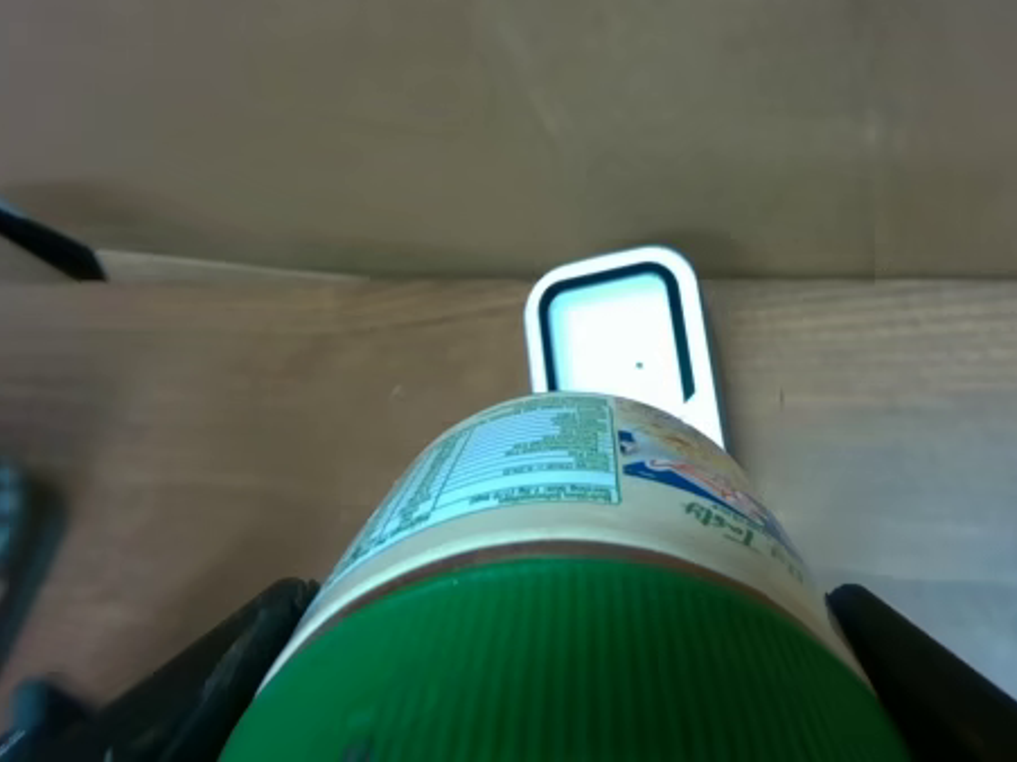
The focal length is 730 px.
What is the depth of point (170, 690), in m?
0.064
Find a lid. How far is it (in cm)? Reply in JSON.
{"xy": [533, 659], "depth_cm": 6.5}
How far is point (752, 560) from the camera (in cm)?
8.3
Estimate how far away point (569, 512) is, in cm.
8.4
